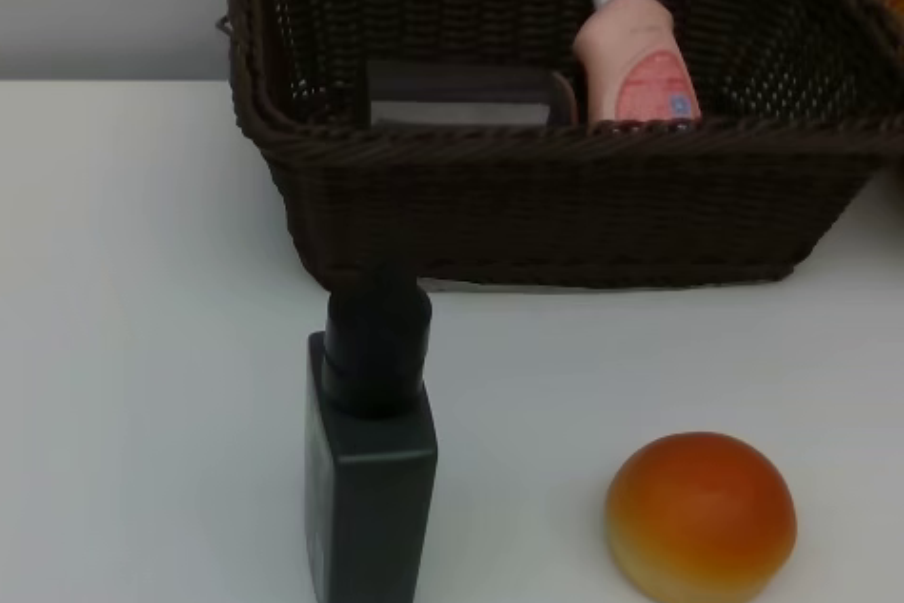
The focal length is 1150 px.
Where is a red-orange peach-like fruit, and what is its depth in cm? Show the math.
Position in the image: (701, 520)
Endpoints: (633, 455), (765, 586)
Apparent size = √((765 - 633)² + (586 - 455)²) = 186 px
Real size ≈ 6.7 cm
Distance from the camera = focal length · real size / apparent size = 1150 · 6.7 / 186 = 41.4 cm
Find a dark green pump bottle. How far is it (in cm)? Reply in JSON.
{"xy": [373, 480], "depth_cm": 35.8}
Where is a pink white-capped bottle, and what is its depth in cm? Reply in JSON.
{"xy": [632, 67], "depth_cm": 54.8}
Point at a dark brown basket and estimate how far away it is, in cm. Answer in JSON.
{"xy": [541, 215], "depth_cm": 49.5}
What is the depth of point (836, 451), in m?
0.491
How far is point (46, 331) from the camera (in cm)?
52.3
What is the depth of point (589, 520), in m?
0.465
